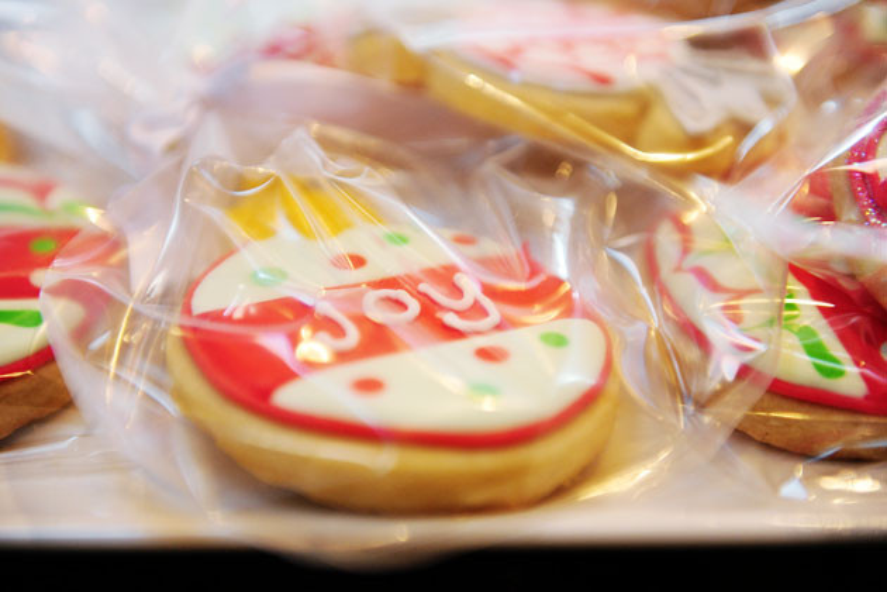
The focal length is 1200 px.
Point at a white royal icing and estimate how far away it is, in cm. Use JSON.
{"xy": [459, 381], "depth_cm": 18.5}
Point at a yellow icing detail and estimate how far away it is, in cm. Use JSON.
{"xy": [297, 207], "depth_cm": 22.1}
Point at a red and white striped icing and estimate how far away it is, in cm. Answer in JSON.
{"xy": [397, 336], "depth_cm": 19.2}
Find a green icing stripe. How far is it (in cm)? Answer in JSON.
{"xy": [811, 341], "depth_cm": 20.7}
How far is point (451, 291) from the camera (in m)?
0.205
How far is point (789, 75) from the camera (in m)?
0.261
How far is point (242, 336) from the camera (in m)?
0.190
